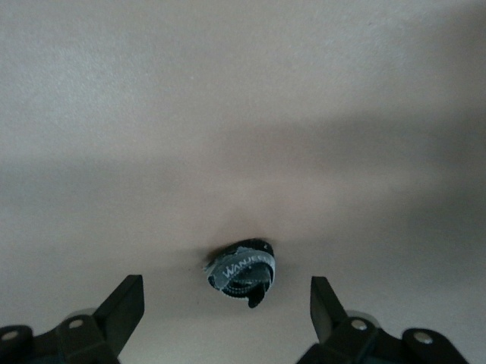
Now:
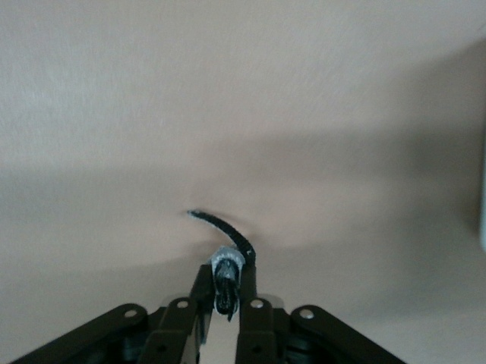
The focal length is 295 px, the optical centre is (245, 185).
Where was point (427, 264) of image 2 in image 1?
[471, 231]
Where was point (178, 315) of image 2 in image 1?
on the gripper
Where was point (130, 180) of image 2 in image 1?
[160, 139]
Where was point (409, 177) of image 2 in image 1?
[455, 136]
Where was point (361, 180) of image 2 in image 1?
[403, 139]
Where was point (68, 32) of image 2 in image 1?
out of view
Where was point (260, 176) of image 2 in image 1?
[294, 135]
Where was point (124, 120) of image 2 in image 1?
[154, 76]
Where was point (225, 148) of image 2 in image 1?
[258, 105]
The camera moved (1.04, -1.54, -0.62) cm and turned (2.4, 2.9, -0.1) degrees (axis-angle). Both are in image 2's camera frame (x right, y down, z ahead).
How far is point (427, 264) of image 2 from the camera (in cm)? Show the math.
Same point in image 1: (471, 231)
Lens distortion: small
With the camera's turn undone = (471, 231) rotated by (-2.4, -2.9, 0.1) degrees = (450, 242)
Shift in x = 450 - 427 = 23 px
Pixels from centre = 450 - 245 = 205 px
Depth = (focal length * move right - pixels from centre * move ahead) / shift = (295 * 1.04 - 205 * (-0.62)) / 23 = (306.8 - (-127.1)) / 23 = 433.9 / 23 = 18.9 cm
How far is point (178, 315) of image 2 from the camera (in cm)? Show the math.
Same point in image 1: it moves with the camera, so can't triangulate
Depth ~ 11.1 cm
